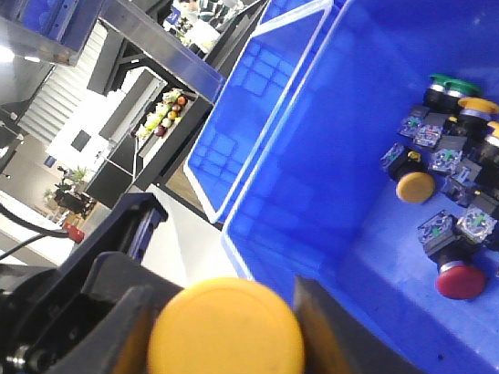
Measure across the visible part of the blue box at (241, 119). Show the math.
Physical size ≈ 33.6 cm
Edges: (199, 198), (304, 6)
Size in the image = √((304 - 199)² + (198 - 6)²) = 219 px
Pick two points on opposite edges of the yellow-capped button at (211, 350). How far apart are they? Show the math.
Physical size ≈ 3.4 cm
Edges: (149, 350), (303, 350)
Size in the image = 303 - 149 = 154 px
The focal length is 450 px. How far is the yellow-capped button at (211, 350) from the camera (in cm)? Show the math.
Distance from the camera = focal length × physical size / size in the image = 450 × 3.4 / 154 = 9.9 cm
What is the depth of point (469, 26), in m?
0.44
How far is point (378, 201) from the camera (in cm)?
55.7
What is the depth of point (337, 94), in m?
0.52
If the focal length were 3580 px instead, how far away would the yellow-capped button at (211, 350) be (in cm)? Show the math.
Distance from the camera = focal length × physical size / size in the image = 3580 × 3.4 / 154 = 79.0 cm
